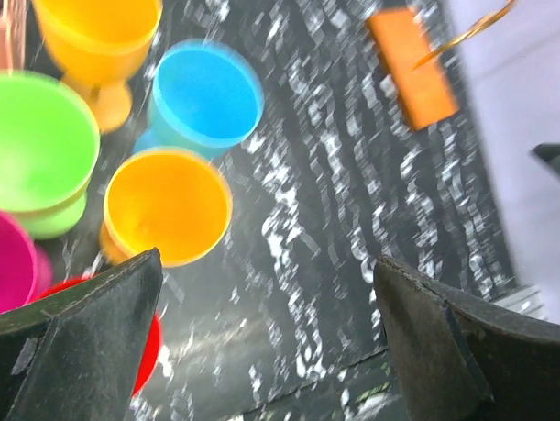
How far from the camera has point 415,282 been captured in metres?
0.11

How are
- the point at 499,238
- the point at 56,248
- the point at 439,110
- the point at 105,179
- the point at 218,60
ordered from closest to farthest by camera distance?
the point at 218,60 → the point at 56,248 → the point at 105,179 → the point at 439,110 → the point at 499,238

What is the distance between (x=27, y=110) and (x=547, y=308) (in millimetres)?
896

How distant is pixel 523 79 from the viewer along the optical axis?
2.301 ft

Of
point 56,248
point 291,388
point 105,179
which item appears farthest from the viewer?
point 291,388

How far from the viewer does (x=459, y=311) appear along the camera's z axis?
8.4 cm

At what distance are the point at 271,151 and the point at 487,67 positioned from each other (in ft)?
1.84

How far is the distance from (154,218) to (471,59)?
0.77 meters

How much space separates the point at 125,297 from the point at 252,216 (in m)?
0.35

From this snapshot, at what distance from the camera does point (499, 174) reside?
743 mm

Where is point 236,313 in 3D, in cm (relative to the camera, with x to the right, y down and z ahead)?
(-5.1, 12.2, 42.4)

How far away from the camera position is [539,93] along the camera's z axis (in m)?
0.68

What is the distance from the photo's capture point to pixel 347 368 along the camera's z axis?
1.601 ft

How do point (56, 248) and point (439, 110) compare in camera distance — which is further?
point (439, 110)

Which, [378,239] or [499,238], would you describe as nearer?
[378,239]

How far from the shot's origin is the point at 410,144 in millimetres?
630

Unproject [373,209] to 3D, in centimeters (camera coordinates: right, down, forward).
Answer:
(14.5, -0.1, 56.1)

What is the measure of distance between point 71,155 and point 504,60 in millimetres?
808

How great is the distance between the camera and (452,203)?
2.166ft

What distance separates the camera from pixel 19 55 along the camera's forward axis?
0.34m

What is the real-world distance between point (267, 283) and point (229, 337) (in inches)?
3.12

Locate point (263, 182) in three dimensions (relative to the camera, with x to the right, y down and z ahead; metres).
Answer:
(-0.022, -0.037, 0.473)

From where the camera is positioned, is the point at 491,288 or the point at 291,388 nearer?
the point at 291,388
